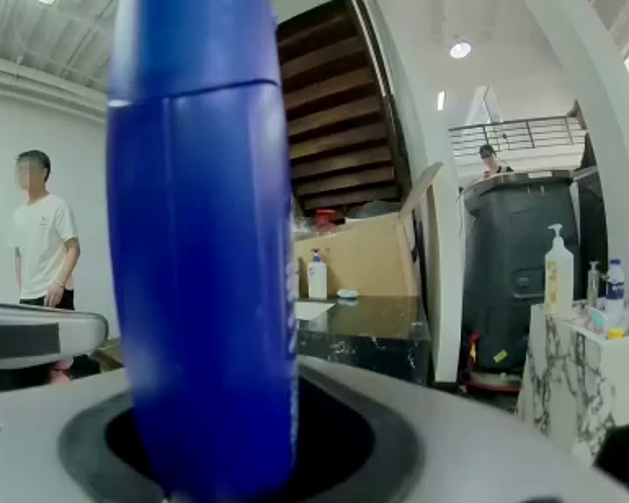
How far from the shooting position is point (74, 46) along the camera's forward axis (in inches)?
41.77

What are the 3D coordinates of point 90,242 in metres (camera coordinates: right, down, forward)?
(-2.228, -0.060, 1.827)

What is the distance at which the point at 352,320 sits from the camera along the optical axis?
67.6 centimetres

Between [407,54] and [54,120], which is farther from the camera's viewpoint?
[54,120]

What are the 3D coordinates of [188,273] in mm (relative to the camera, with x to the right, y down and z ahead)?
(-22, 4, 40)

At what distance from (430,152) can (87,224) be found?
2908mm

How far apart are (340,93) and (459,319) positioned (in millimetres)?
1988

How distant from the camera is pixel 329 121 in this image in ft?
7.461

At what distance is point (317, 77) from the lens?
1.970 metres

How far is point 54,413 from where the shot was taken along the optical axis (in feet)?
0.114

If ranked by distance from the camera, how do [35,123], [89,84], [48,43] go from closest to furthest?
[48,43]
[35,123]
[89,84]

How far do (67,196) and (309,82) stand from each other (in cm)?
263.4

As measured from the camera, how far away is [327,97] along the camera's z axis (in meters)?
2.065

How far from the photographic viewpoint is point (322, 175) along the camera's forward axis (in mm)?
3065

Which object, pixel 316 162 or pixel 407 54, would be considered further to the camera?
pixel 316 162

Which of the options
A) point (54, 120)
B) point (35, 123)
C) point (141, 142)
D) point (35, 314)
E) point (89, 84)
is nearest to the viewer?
point (141, 142)

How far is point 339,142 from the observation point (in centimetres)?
250.4

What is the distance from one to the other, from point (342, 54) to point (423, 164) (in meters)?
1.236

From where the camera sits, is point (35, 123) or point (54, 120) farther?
point (54, 120)

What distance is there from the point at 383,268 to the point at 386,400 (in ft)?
3.141

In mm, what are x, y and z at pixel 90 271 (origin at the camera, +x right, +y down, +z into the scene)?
(-2205, 252, 1818)

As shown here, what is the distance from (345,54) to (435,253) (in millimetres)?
1670

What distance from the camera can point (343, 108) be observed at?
220.7 centimetres
